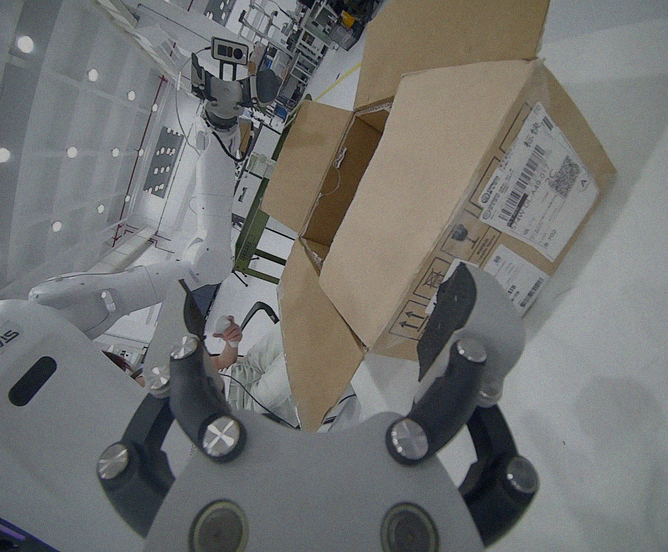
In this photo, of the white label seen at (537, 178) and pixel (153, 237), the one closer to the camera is the white label seen at (537, 178).
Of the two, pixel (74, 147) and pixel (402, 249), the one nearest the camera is pixel (402, 249).
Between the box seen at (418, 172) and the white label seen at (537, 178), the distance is 8.7 cm.
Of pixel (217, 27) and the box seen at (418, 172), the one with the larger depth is pixel (217, 27).
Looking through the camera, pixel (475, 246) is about 18.4 cm away.
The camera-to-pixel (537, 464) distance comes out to 19.7 cm.
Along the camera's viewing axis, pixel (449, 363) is 7.1 cm out.
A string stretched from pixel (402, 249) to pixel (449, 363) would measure 13.4 cm.
